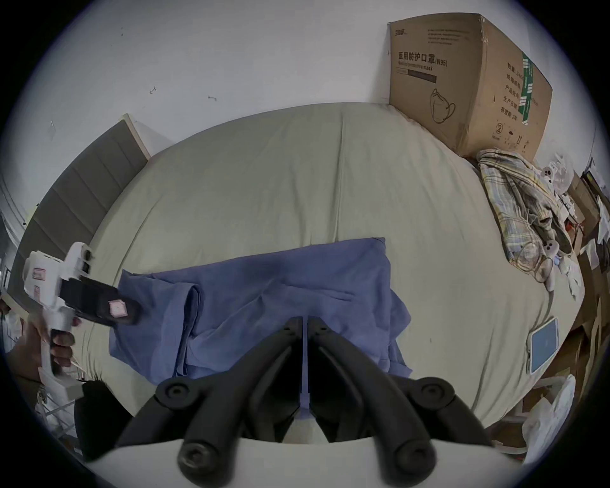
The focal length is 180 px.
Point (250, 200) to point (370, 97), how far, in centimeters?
91.5 centimeters
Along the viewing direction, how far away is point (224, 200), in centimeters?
33.7 centimeters
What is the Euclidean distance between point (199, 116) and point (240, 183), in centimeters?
80.8 centimeters
